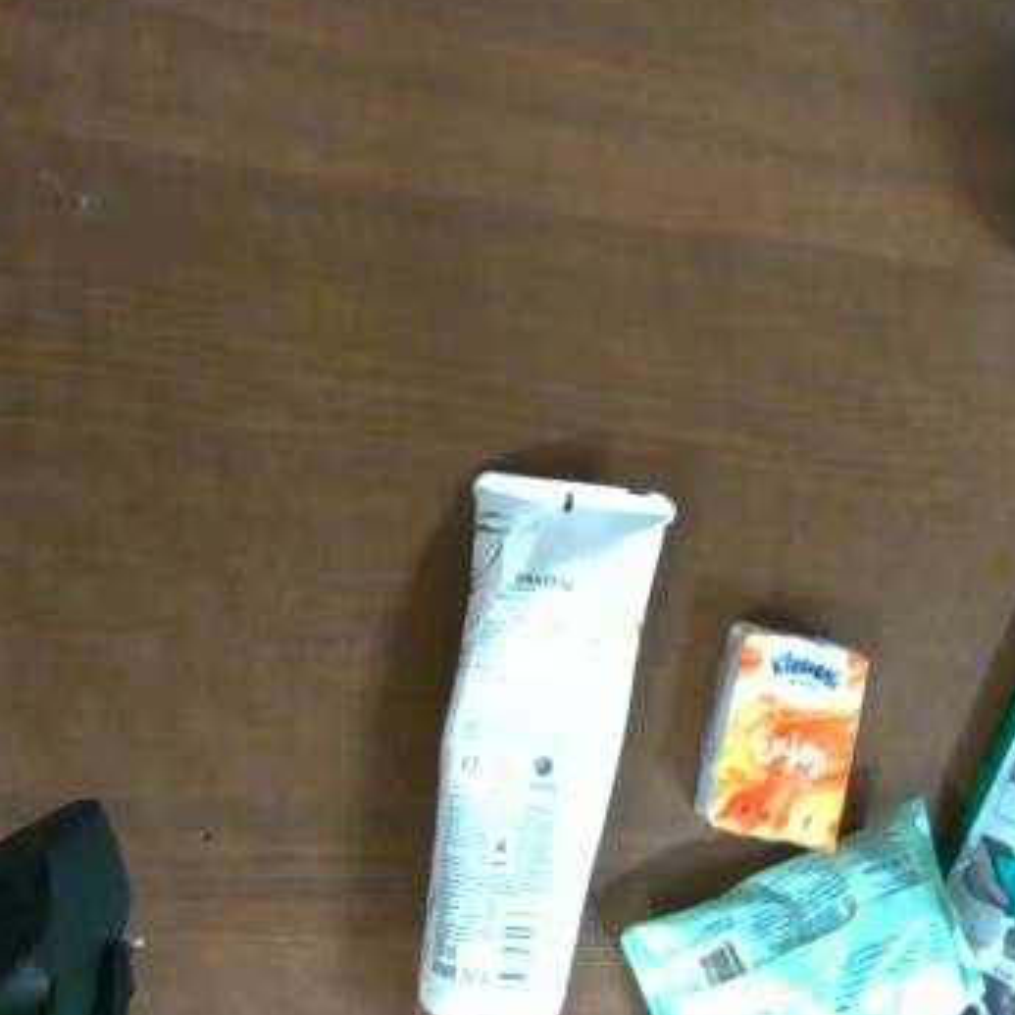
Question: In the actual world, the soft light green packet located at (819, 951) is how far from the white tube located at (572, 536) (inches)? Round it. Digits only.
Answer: 7

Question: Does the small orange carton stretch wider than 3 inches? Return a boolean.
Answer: false

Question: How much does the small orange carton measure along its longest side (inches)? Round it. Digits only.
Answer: 3

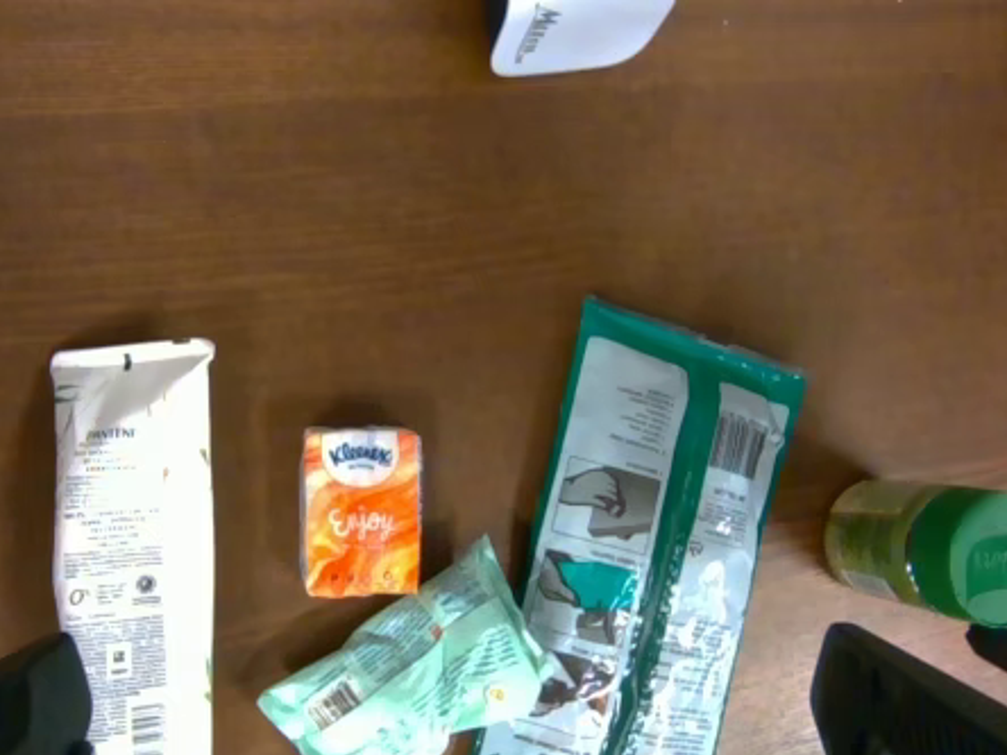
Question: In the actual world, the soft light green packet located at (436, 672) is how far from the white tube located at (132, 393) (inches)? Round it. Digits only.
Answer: 7

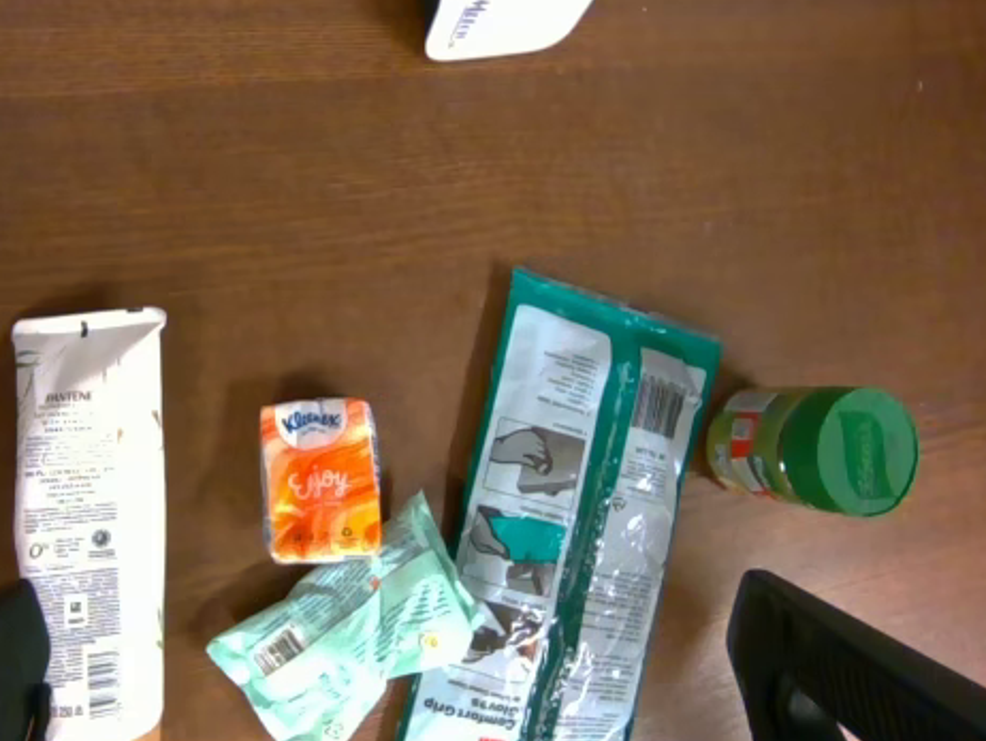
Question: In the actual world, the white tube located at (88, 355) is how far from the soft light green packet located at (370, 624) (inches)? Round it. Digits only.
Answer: 7

